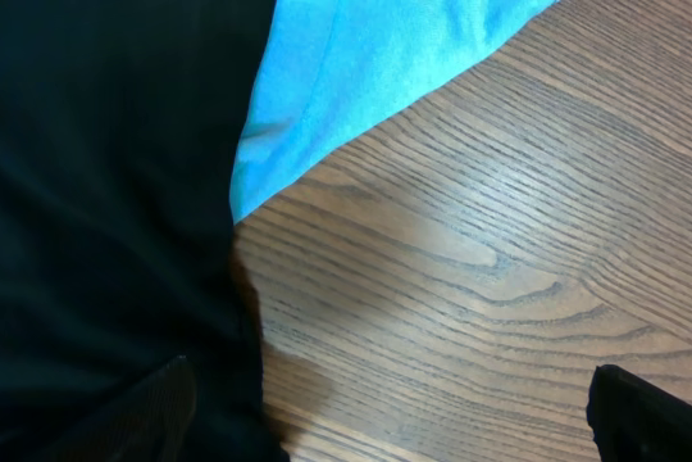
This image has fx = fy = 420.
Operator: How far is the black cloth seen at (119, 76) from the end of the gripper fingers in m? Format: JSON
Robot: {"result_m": 0.180}
